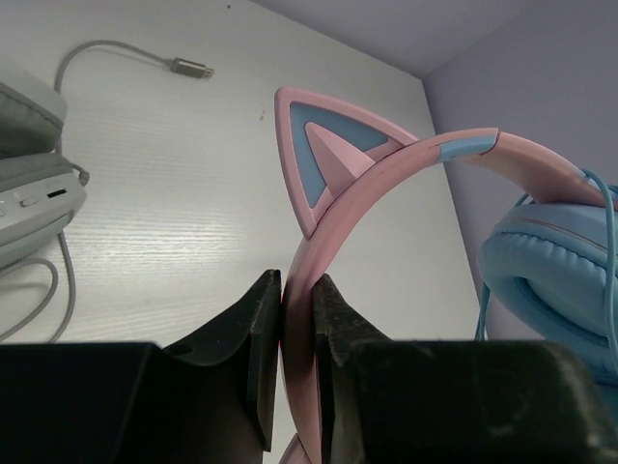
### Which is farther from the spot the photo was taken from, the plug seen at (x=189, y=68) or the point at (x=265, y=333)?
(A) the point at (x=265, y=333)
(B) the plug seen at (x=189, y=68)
(B)

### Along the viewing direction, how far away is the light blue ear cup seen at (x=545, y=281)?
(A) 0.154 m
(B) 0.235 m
(A)

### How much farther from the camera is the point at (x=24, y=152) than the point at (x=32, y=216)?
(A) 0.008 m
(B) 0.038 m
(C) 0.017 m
(B)

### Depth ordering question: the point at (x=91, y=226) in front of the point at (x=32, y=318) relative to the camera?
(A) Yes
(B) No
(B)

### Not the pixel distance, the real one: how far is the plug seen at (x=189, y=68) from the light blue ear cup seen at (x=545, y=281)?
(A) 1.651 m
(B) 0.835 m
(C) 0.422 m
(C)

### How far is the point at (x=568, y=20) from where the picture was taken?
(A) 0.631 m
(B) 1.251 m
(A)

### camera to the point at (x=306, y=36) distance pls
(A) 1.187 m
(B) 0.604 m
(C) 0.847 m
(B)

